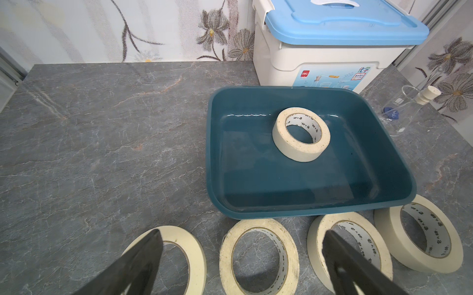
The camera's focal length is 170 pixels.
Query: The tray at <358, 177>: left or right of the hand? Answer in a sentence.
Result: In the photo, the tray at <358, 177> is found to the right of the gripper.
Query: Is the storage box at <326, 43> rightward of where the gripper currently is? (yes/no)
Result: Yes
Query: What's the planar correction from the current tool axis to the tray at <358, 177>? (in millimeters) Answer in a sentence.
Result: To center the tray at <358, 177> on the tool axis, the gripper moves 248 mm right and 124 mm down.
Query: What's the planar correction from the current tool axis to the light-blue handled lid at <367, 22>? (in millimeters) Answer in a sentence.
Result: To center the light-blue handled lid at <367, 22> on the tool axis, the gripper moves 243 mm right and 143 mm up.
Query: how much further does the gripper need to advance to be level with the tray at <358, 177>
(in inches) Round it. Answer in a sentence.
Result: The along-axis distance from the fingertips to the tray at <358, 177> works out to 9 in.
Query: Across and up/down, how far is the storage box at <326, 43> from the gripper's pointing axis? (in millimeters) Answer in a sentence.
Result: To line the gripper up with the storage box at <326, 43> in its own frame, it should move 147 mm right and 107 mm up.
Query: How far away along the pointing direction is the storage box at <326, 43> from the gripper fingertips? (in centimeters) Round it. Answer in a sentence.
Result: Along the gripper's pointing direction, the storage box at <326, 43> lies ahead of the fingertips by 26 cm.
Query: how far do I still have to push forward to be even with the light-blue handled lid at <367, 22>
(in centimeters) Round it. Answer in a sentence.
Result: In the gripper's forward direction, the gap from the tips to the light-blue handled lid at <367, 22> measures 32 cm.
